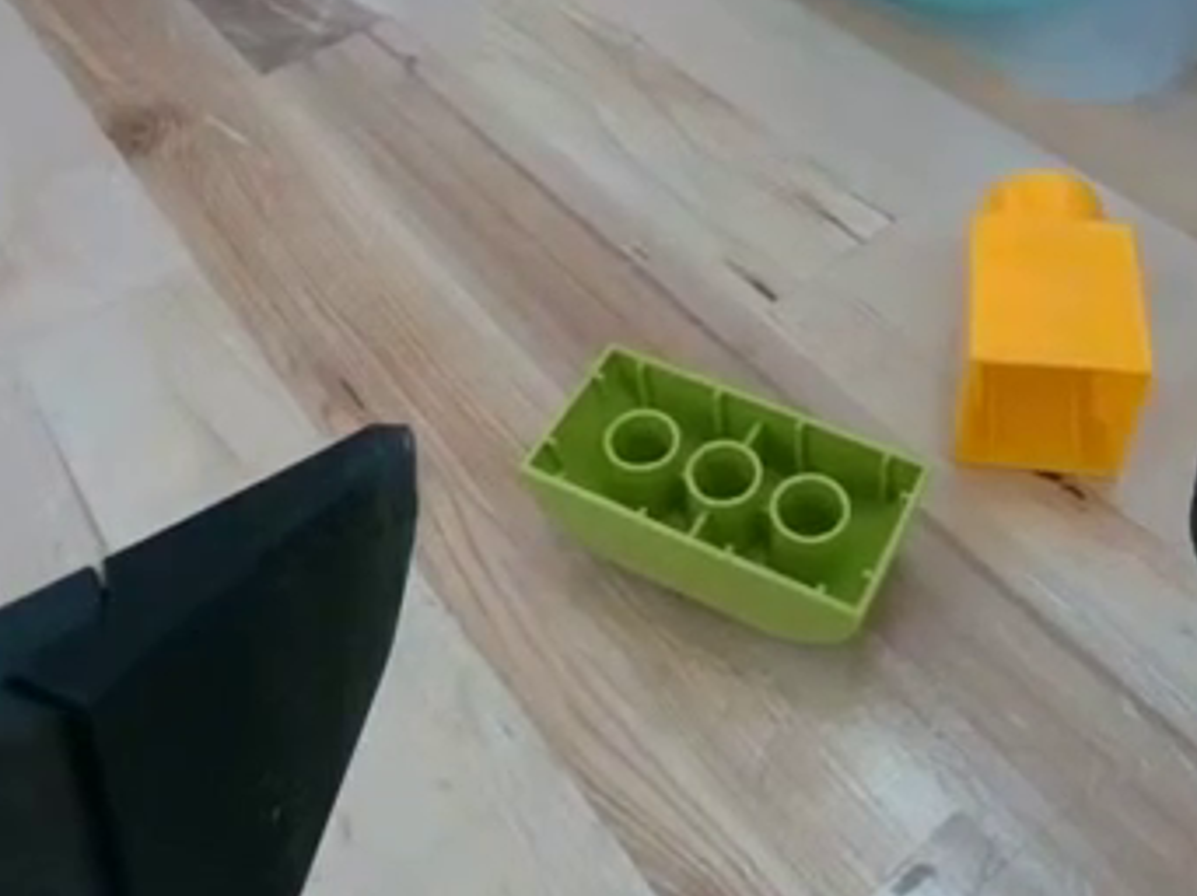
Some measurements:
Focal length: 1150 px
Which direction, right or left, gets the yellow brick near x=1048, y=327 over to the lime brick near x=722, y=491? Left.
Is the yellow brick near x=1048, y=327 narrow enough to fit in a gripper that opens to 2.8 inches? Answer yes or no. Yes.
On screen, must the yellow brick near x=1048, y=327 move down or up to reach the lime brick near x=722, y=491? Down.
